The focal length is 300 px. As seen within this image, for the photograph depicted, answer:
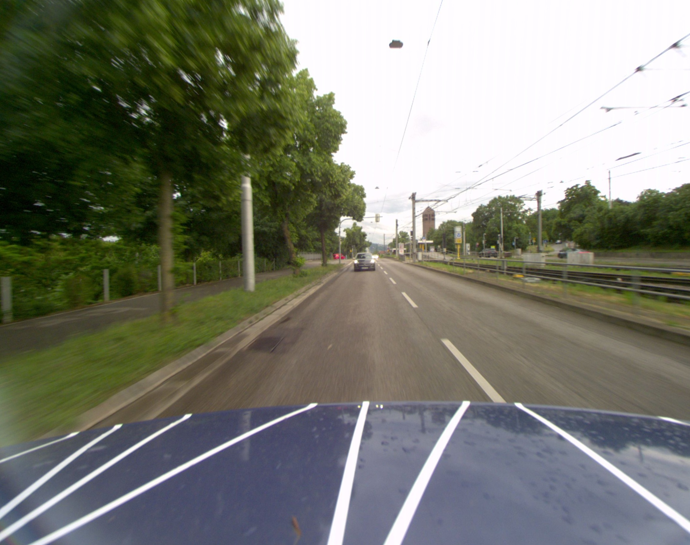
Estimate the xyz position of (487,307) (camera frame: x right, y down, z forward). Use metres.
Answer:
(4.09, 0.98, 8.24)

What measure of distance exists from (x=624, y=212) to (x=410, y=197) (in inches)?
950

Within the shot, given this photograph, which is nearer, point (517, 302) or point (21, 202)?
point (21, 202)

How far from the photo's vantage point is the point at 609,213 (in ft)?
106

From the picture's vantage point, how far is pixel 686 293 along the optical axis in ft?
29.7

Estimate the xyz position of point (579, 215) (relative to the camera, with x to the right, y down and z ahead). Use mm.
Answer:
(38208, -9192, 44835)

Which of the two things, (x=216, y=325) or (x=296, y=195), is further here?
(x=296, y=195)

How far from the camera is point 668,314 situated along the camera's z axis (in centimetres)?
605

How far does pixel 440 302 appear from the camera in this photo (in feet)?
30.5

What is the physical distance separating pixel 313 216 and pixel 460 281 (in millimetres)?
16185

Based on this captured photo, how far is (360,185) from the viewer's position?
25676 mm

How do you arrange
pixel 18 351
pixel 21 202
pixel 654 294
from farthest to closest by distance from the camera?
pixel 654 294
pixel 21 202
pixel 18 351

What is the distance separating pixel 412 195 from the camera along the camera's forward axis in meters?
33.0

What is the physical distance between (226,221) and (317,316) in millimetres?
11493

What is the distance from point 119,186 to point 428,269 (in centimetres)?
1894

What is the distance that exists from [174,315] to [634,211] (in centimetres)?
4199

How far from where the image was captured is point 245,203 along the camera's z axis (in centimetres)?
1100

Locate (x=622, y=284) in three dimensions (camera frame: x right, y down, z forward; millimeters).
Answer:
(11567, 495, 11525)

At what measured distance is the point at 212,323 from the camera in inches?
240

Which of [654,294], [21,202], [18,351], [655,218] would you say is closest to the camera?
[18,351]

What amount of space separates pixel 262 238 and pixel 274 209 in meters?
10.2

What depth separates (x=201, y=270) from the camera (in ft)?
52.2

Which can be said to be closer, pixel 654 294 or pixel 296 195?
pixel 654 294
